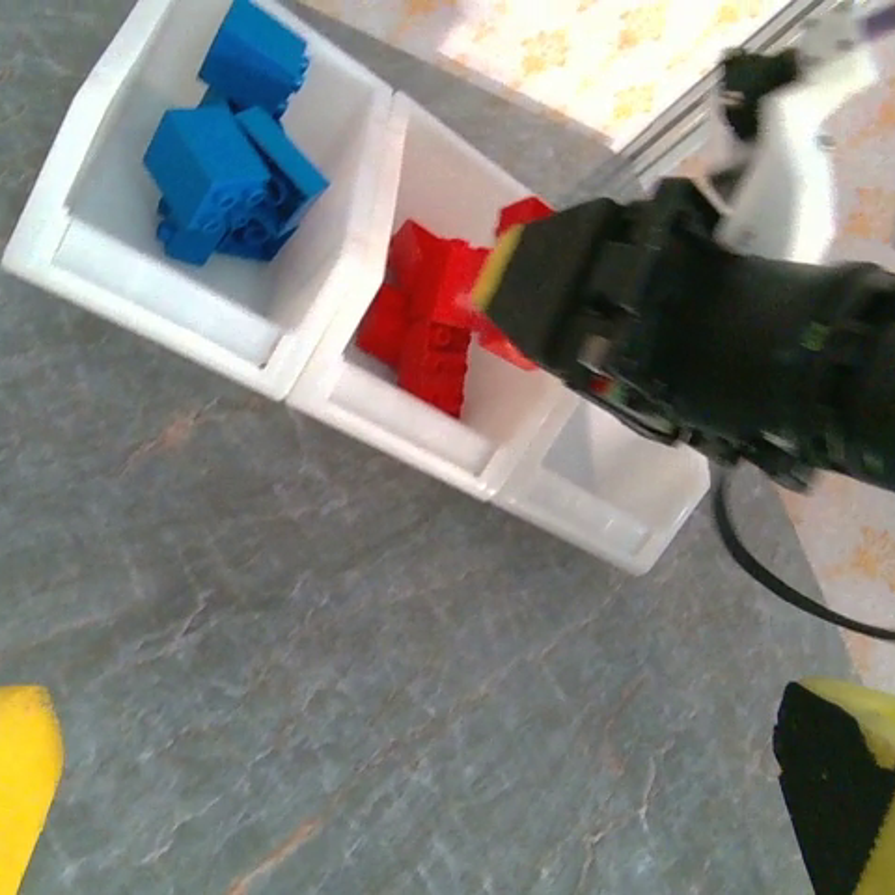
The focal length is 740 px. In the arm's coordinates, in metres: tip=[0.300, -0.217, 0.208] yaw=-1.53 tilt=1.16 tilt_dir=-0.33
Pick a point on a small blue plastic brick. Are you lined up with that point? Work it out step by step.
Small blue plastic brick: at (207, 168)
Where the gripper would land if it went straight down: (21, 833)
Offset right in the picture ≈ -0.006 m (as if seen from straight overhead; perspective puts the point's pixel right of the landing spot)
Offset up in the picture ≈ 0.235 m
Picture right, in the arm's axes = (cos(yaw), sin(yaw)) = (cos(-1.53), sin(-1.53)) = (0.041, -0.999)
Picture up, in the arm's axes = (-sin(yaw), cos(yaw)) = (0.999, 0.041)
Move = offset right × picture right + offset up × picture up = -0.006 × (0.041, -0.999) + 0.235 × (0.999, 0.041) = (0.235, 0.016) m
Target = tip + move = (0.300, -0.217) + (0.235, 0.016) = (0.535, -0.201) m
Length of the move = √(0.235² + 0.016²) = 0.236 m
Lined up (within 0.02 m)? 0.236 ≥ 0.02, so no
